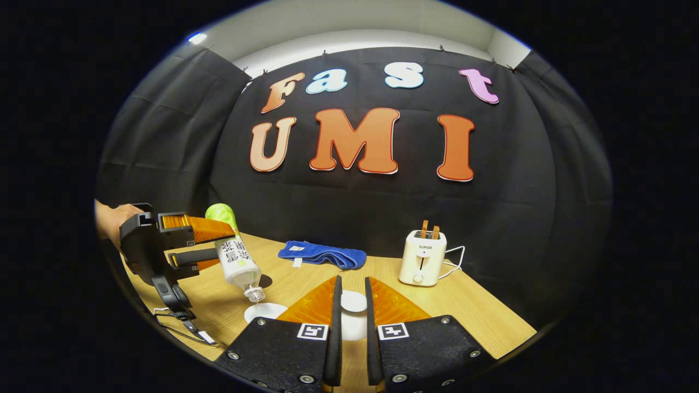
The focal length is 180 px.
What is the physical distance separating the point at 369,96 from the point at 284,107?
47.1 cm

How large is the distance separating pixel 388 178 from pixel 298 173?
1.228ft

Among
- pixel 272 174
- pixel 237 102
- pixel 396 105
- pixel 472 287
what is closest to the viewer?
pixel 472 287

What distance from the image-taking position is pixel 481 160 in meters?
0.481

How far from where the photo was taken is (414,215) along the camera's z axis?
596 mm

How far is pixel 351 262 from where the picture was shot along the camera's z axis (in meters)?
0.564

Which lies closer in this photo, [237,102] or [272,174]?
[272,174]

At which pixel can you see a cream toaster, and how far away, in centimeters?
[421, 257], 40.4 centimeters

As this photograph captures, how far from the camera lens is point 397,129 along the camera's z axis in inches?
23.13

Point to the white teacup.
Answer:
(264, 311)

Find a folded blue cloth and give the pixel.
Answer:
(321, 255)

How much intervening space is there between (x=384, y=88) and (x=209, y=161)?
1183 mm

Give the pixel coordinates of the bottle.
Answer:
[238, 265]

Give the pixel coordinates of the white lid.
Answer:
(354, 301)

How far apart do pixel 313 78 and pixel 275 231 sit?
0.955 metres

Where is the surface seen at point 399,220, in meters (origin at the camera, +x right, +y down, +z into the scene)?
(0.175, 0.084, 0.617)

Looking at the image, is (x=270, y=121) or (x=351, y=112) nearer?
(x=351, y=112)

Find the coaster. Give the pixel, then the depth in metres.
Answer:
[266, 280], 0.401 metres

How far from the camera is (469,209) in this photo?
517 mm

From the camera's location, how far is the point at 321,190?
687 millimetres

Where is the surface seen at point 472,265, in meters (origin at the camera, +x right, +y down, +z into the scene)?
(0.474, 0.287, 0.511)

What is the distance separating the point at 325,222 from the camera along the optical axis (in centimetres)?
69.6

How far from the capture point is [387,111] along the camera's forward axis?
23.50 inches
